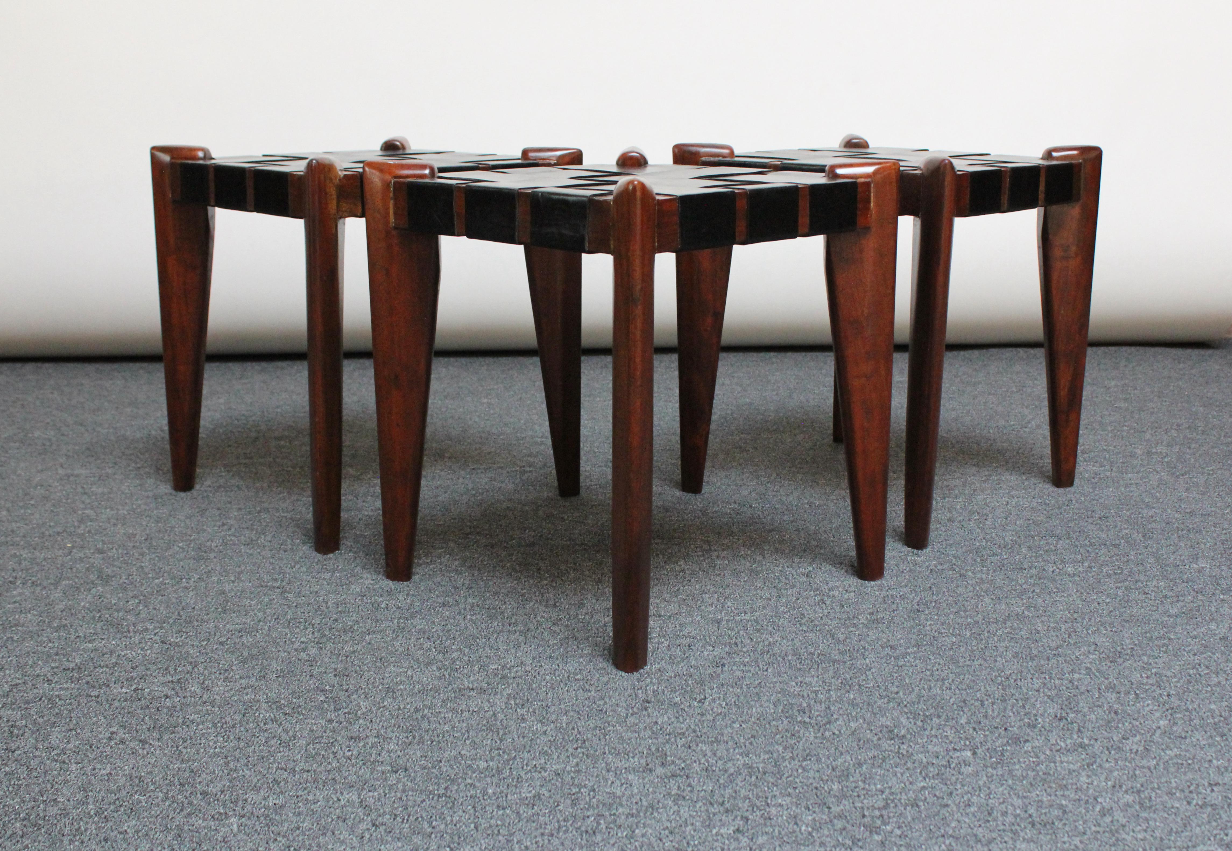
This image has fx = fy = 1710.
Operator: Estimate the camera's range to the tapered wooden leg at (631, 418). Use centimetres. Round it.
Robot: Somewhere near 151 centimetres.
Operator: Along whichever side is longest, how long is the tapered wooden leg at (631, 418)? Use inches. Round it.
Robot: 17 inches end to end.
